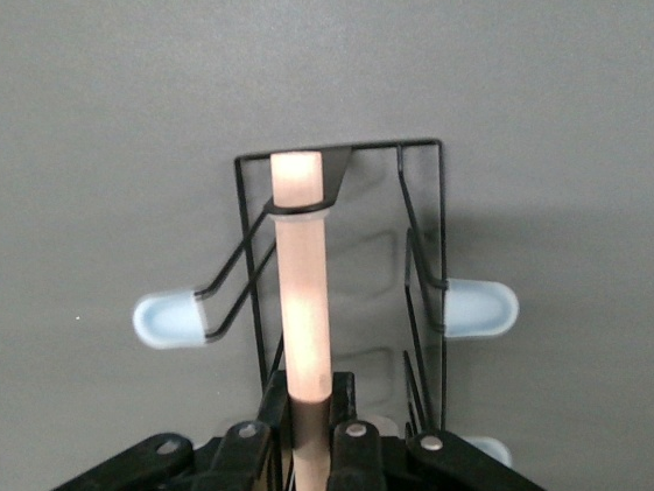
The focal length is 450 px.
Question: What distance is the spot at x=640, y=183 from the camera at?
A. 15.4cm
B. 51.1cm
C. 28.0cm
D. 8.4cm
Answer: C

